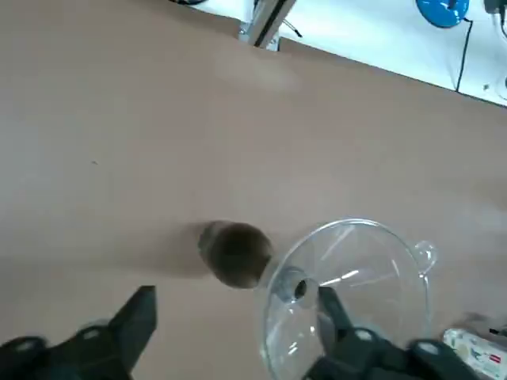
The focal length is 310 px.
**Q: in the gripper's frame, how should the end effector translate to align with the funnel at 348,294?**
115 millimetres right and 91 millimetres down, then it's aligned.

